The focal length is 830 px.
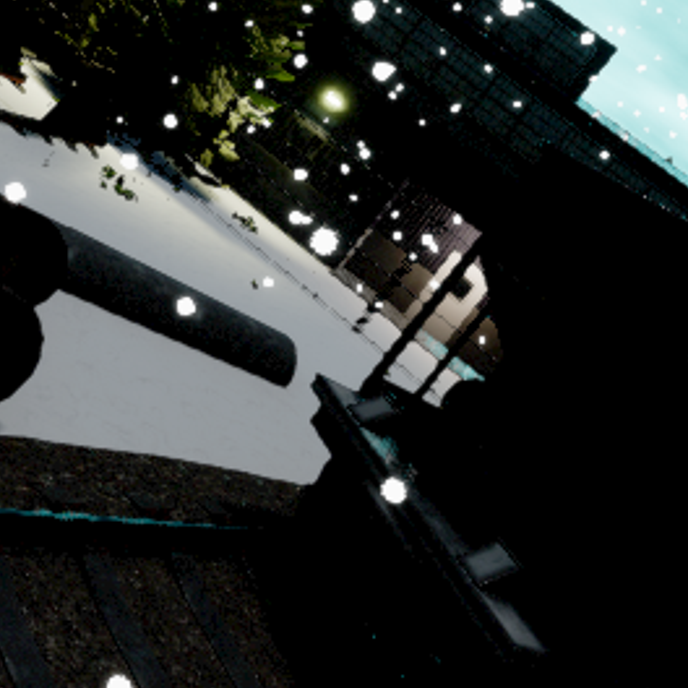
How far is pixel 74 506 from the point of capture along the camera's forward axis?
6.13 m

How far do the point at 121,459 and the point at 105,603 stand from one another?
6.30ft

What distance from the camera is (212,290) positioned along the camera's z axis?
13838 mm

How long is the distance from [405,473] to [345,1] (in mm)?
18955

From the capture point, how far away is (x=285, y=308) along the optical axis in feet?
53.3

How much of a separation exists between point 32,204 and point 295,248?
11879 mm

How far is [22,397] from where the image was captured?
7239mm

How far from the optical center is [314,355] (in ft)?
48.6

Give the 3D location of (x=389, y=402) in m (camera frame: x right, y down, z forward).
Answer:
(0.39, 0.43, 7.34)

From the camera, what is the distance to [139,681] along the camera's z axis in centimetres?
544

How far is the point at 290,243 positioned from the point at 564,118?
827 cm

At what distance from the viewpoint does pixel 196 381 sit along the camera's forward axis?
1019 cm

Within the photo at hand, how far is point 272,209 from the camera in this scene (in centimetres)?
2362

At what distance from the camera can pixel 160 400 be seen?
909cm

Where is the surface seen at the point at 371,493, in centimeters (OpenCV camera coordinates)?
(21, 110, 693)

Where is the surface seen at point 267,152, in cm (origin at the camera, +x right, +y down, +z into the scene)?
(-221, -561, 2337)

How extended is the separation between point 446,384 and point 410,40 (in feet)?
31.4
